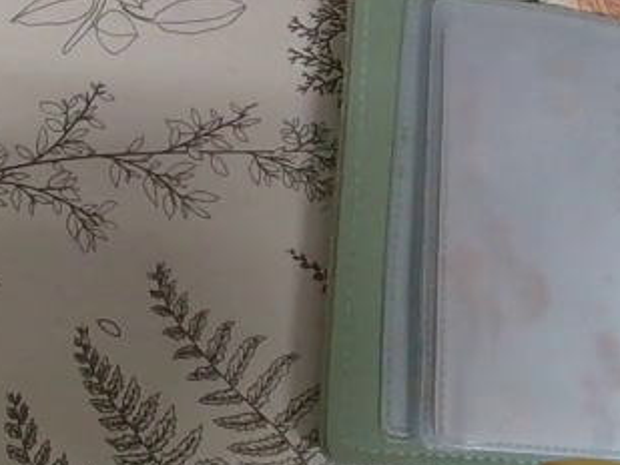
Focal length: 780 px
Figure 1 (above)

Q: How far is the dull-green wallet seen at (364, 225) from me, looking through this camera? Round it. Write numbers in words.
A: Sixteen centimetres
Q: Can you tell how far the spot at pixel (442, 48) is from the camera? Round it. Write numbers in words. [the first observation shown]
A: Eighteen centimetres
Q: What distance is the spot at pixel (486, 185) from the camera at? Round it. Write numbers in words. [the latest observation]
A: Seventeen centimetres
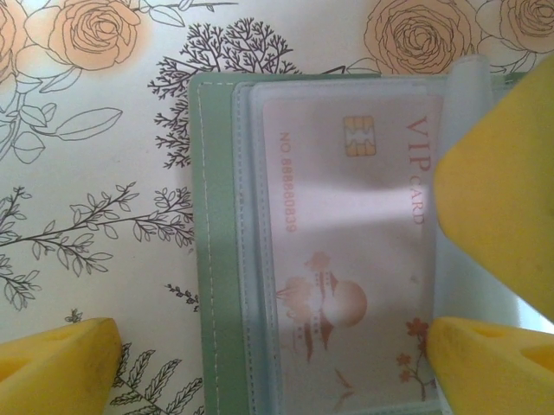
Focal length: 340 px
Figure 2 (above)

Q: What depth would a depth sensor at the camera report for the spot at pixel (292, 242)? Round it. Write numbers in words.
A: Nine centimetres
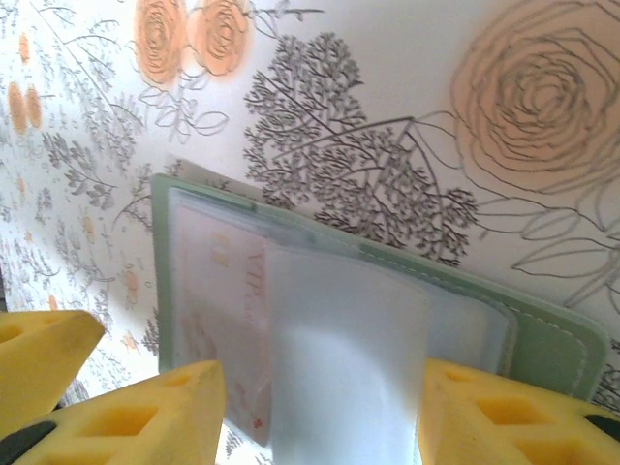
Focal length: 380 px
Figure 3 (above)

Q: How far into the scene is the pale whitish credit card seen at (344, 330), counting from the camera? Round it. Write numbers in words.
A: Eleven centimetres
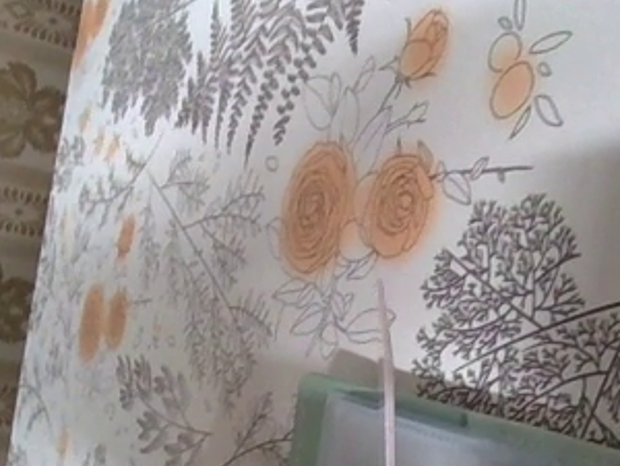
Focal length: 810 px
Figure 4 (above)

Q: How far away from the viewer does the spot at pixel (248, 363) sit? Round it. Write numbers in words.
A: Twenty-six centimetres
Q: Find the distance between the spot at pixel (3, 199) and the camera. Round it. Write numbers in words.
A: Sixty centimetres
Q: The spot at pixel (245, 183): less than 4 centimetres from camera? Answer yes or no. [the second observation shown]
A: No
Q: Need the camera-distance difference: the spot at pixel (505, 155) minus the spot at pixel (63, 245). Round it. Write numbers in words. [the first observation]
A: Two centimetres
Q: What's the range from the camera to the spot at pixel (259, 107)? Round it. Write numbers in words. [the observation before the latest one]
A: Thirteen centimetres
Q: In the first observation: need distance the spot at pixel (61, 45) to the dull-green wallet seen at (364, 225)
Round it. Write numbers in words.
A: Seven centimetres
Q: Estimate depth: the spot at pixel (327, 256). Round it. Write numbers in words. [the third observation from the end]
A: Nine centimetres
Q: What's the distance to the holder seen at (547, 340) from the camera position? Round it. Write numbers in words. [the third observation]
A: Eight centimetres
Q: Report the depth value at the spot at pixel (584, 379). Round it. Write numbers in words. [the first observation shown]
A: Seventeen centimetres
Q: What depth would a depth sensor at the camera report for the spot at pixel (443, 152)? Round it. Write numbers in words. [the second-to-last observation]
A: Nine centimetres
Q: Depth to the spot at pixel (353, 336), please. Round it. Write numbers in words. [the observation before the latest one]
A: Eleven centimetres
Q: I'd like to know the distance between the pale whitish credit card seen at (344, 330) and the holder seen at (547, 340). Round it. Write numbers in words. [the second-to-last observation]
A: Five centimetres
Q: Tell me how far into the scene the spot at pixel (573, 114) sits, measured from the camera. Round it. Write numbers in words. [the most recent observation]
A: Sixteen centimetres
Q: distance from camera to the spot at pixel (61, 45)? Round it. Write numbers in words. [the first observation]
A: Sixteen centimetres
